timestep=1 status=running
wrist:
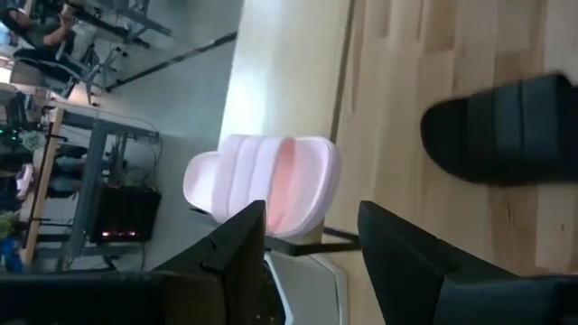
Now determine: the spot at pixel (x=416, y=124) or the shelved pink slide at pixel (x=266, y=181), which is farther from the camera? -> the spot at pixel (x=416, y=124)
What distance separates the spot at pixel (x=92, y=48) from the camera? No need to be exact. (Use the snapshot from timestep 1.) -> approximately 3.5 metres
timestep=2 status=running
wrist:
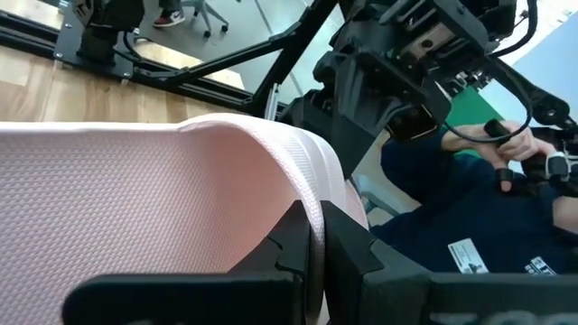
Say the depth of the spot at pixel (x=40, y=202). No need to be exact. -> approximately 0.1 metres
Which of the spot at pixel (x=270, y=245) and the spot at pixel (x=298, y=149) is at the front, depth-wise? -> the spot at pixel (x=270, y=245)
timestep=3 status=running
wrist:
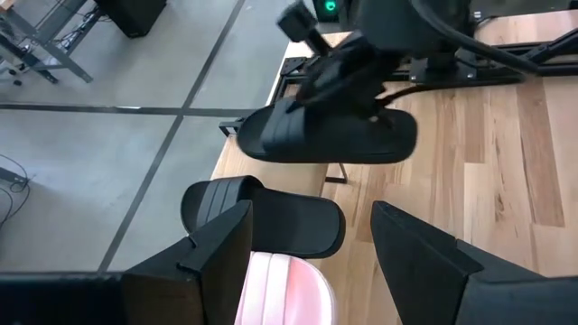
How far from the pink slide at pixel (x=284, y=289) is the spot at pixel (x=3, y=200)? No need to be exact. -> approximately 3.1 metres
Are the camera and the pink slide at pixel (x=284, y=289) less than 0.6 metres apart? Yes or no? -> yes
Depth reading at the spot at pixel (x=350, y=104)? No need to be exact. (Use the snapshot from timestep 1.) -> approximately 0.5 metres
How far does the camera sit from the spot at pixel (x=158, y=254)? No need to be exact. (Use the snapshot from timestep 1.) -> approximately 2.6 metres
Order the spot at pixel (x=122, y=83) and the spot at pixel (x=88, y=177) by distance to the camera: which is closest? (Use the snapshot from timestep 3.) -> the spot at pixel (x=88, y=177)
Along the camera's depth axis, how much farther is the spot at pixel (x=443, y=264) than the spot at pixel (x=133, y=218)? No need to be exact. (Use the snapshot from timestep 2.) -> approximately 0.7 metres
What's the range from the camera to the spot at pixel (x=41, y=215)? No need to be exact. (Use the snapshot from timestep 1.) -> approximately 2.2 metres
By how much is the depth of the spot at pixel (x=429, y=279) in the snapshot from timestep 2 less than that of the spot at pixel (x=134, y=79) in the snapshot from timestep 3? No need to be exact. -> 2.7 metres
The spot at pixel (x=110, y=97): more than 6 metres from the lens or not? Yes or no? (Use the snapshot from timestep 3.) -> no
